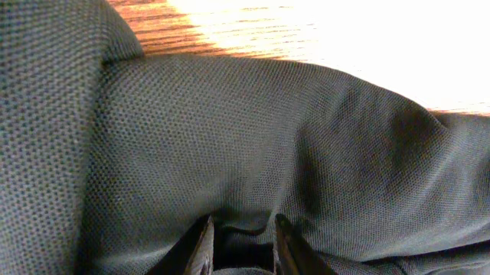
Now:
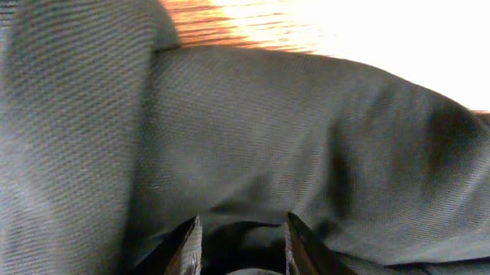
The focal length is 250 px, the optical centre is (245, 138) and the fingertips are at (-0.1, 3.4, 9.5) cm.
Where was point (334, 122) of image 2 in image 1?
[301, 124]
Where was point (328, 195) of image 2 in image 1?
[299, 197]
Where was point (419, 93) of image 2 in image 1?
[382, 94]
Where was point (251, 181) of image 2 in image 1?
[221, 187]
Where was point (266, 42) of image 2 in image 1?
[233, 48]
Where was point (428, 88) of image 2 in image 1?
[390, 90]
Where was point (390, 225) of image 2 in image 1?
[359, 224]
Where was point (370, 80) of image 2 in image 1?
[335, 82]
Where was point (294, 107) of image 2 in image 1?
[259, 110]
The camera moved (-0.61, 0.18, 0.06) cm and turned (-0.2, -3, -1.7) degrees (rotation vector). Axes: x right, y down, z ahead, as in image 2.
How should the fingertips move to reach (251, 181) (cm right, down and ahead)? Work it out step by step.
Match in image 1: (221, 187)
Lens distortion: small
Corrected for the turn = (221, 187) rotated by (0.2, 3, 1.7) degrees = (233, 185)
Parallax in x = 233 - 251 = -18 px
Pixels from centre = 233 - 245 = -12 px
Depth = (focal length * move right - pixels from centre * move ahead) / parallax = (250 * (-0.61) - (-12) * 0.06) / (-18) = (-152.5 - (-0.72)) / (-18) = -151.78 / (-18) = 8.4 cm
Right of the camera = (x - centre x) * depth / focal length = (251 - 245) * 8.4 / 250 = 0.2 cm
Down from the camera = (y - centre y) * depth / focal length = (181 - 138) * 8.4 / 250 = 1.4 cm
Offset = (right, down, depth) - fingertips = (0.2, 1.4, 8.4) - (-0.1, 3.4, 9.5) = (0.3, -2.0, -1.1) cm
Between the fingers? no
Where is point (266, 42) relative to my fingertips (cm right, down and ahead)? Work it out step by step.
Match in image 1: (233, 48)
Lens distortion: small
Corrected for the turn = (233, 48) rotated by (0.2, 3, 1.7) degrees = (249, 47)
Parallax in x = 249 - 266 = -17 px
Pixels from centre = 249 - 245 = 4 px
Depth = (focal length * move right - pixels from centre * move ahead) / parallax = (250 * (-0.61) - 4 * 0.06) / (-17) = (-152.5 - 0.24) / (-17) = -152.74 / (-17) = 9.0 cm
Right of the camera = (x - centre x) * depth / focal length = (266 - 245) * 9.0 / 250 = 0.8 cm
Down from the camera = (y - centre y) * depth / focal length = (42 - 138) * 9.0 / 250 = -3.5 cm
Offset = (right, down, depth) - fingertips = (0.8, -3.5, 9.0) - (-0.1, 3.4, 9.5) = (0.9, -6.9, -0.5) cm
Between the fingers? no
